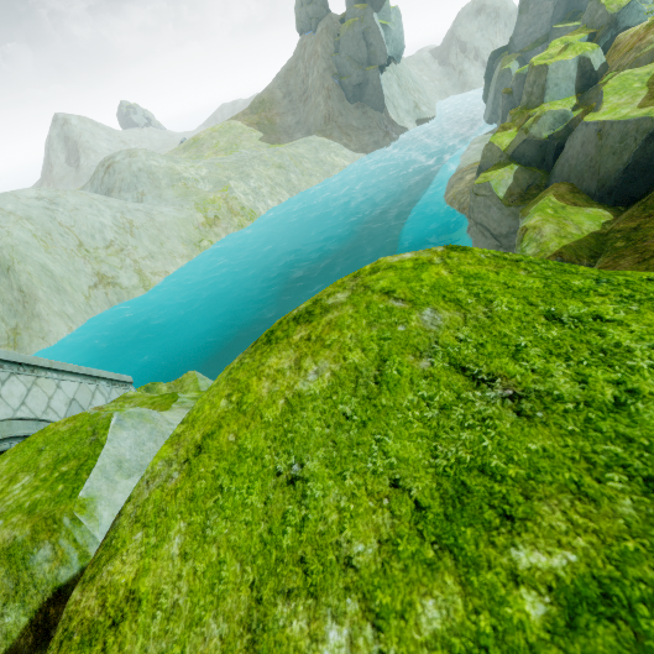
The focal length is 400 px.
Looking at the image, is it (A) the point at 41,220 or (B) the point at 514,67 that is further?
(B) the point at 514,67

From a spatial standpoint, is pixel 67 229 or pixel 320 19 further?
pixel 320 19

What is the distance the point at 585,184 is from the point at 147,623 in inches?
708

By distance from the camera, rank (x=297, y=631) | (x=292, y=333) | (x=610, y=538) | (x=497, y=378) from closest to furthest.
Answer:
1. (x=610, y=538)
2. (x=297, y=631)
3. (x=497, y=378)
4. (x=292, y=333)

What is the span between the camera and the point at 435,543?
2.50 ft

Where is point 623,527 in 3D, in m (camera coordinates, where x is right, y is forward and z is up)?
(0.48, 0.62, -0.32)

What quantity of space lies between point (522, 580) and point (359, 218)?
42.7 metres

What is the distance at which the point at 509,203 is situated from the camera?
1766 centimetres

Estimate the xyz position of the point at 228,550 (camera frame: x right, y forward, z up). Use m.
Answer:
(-0.26, 1.02, -0.58)

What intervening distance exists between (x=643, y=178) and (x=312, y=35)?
5351 cm

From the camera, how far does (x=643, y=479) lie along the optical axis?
2.18 feet

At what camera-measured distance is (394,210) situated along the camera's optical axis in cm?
4426

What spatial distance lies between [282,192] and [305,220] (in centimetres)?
432

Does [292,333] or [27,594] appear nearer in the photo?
[292,333]

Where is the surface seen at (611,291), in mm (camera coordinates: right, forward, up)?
(824, 1138, 104)

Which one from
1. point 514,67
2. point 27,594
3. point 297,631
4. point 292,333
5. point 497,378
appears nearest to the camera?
point 297,631

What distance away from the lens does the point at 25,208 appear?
89.4 ft

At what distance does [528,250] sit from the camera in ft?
40.6

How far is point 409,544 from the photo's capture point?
2.58 feet

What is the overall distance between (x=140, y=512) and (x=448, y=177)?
3671cm

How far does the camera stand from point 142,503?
1291 mm

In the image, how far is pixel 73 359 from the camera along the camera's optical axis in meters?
26.0

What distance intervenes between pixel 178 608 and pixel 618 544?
96 centimetres
